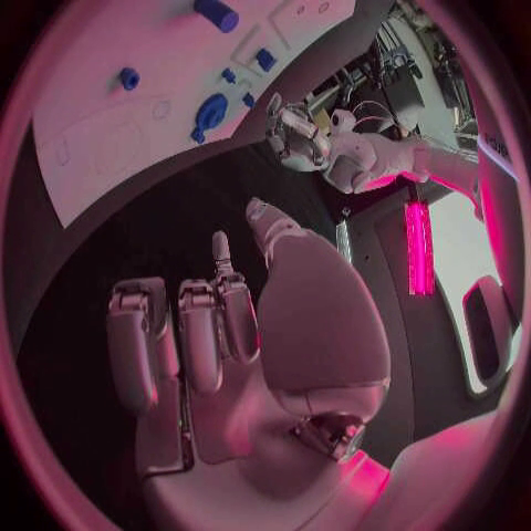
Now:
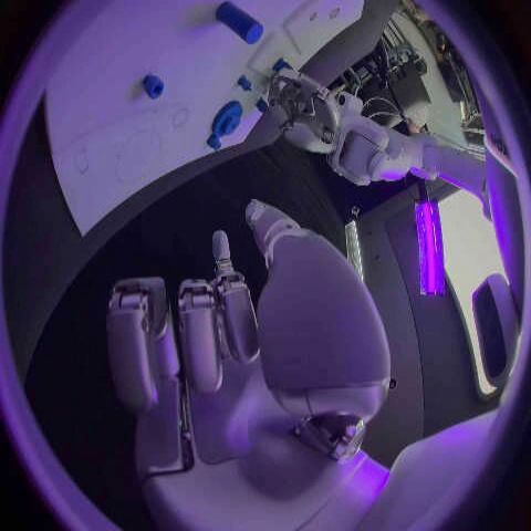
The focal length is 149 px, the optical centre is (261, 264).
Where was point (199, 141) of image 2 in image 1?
[183, 134]
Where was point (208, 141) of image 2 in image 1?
[192, 134]
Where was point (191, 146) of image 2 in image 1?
[174, 139]
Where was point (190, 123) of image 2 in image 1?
[172, 115]
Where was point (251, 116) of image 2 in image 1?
[237, 111]
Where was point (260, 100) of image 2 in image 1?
[247, 94]
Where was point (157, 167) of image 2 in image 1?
[139, 160]
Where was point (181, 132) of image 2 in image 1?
[163, 124]
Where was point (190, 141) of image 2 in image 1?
[173, 133]
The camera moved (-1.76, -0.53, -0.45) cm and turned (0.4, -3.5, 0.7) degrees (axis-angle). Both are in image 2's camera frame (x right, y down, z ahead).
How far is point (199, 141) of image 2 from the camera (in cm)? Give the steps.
Same point in image 1: (183, 134)
Lens distortion: too large to triangulate
Depth by eye ≈ 20.7 cm
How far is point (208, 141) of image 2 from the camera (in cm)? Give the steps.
Same point in image 1: (192, 134)
Lens distortion: too large to triangulate
Depth by eye ≈ 22.3 cm
